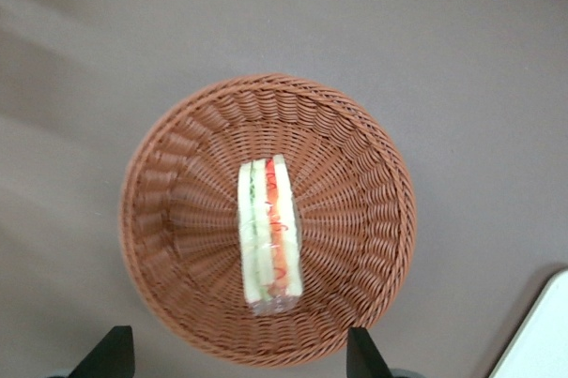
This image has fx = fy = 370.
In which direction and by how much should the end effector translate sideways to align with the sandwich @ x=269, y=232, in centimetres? 1.3 centimetres right
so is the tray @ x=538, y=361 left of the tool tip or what No
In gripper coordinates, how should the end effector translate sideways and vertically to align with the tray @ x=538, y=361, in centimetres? 32.6 centimetres right / 15.9 centimetres down
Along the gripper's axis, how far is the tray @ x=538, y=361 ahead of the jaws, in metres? ~0.234 metres
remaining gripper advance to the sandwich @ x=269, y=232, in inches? ~6.0 inches
